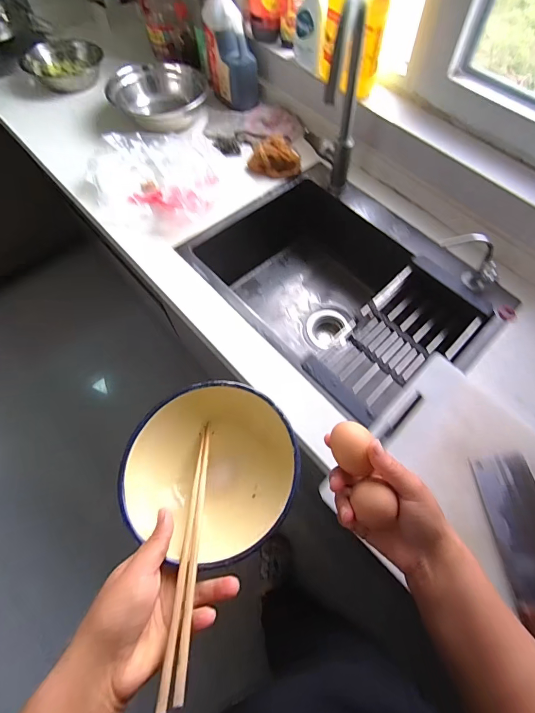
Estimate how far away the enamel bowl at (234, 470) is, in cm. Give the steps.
Endpoints: (209, 382), (207, 570)
Physical span ≈ 20.5 cm
Span in pixels = √((209 − 207)² + (570 − 382)²) = 188 px
Focal length ≈ 370 px
Distance from the camera = focal length × physical span / span in pixels = 370 × 20.5 / 188 = 40.3 cm
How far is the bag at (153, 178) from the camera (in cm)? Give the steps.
Endpoints: (85, 181), (220, 181)
Physical span ≈ 30.2 cm
Span in pixels = 220 − 85 = 135 px
Distance from the camera = focal length × physical span / span in pixels = 370 × 30.2 / 135 = 82.8 cm
